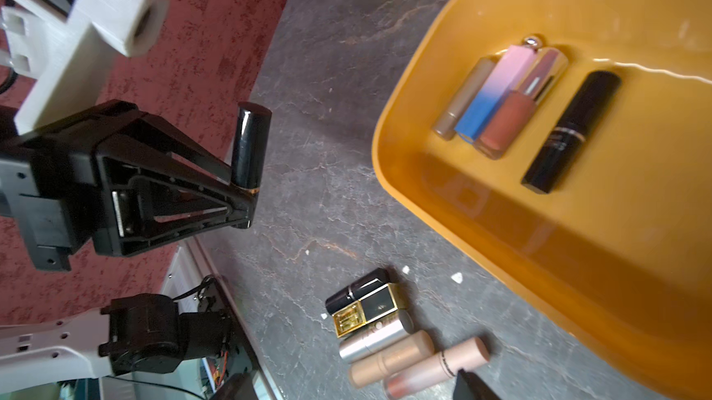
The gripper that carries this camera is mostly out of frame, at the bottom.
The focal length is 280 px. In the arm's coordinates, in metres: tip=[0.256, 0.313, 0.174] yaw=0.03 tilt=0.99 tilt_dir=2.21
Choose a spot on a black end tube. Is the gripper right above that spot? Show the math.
Black end tube: pixel (249, 148)
Spot straight below the gripper: (483, 355)
Gap right in the image ≈ -0.078 m
Gap up in the image ≈ 0.116 m
Image right, in the arm's axes = (cos(yaw), sin(yaw)) = (cos(0.03), sin(0.03)) = (1.000, 0.030)
Image up, in the arm's axes = (-sin(yaw), cos(yaw)) = (-0.030, 1.000)
Move = gap right × image right + gap up × image up = -0.078 × (1.000, 0.030) + 0.116 × (-0.030, 1.000) = (-0.081, 0.114) m
Target = tip + move = (0.256, 0.313) + (-0.081, 0.114) = (0.175, 0.427) m
Distance to move = √((-0.081)² + 0.114²) = 0.140 m
Lined up (within 0.02 m)? 0.140 ≥ 0.02, so no
